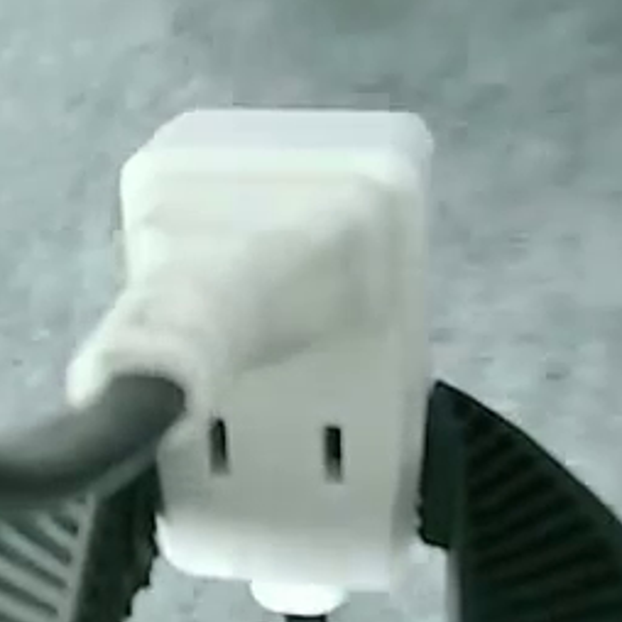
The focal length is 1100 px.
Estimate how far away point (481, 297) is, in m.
0.236
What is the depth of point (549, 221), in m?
0.228
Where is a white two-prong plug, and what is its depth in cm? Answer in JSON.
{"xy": [270, 224], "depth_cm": 10.0}
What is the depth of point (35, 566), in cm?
9.5
